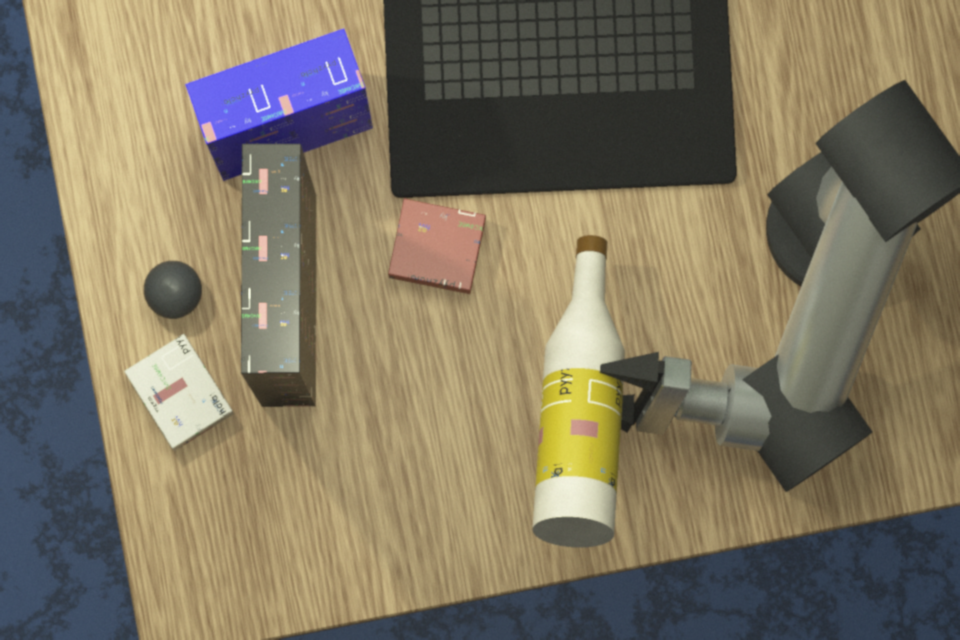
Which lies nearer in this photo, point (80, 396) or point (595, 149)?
point (595, 149)

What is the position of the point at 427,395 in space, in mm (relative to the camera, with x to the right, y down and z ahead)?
(-51, 73, 3427)

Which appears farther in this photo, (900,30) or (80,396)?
(80,396)

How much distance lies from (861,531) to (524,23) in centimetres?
96.1

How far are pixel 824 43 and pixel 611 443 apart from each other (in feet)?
1.58

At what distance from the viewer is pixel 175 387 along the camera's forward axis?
11.161 feet

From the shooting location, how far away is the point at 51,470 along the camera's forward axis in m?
4.16

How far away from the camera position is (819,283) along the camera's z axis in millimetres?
3249

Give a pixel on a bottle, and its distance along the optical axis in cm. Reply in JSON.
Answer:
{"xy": [580, 414], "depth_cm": 327.8}

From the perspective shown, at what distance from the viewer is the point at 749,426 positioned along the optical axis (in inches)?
130.68

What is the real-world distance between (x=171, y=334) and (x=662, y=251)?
1.592 feet

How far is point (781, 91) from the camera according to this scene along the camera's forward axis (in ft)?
11.37

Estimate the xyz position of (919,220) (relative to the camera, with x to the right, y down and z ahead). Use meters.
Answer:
(0.401, -0.091, 3.221)

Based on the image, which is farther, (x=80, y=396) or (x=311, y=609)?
(x=80, y=396)

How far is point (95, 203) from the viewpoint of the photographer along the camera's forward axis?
345.3 centimetres

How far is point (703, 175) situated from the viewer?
3.44 m

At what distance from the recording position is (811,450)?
3.31 meters

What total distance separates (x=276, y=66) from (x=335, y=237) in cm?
24.5
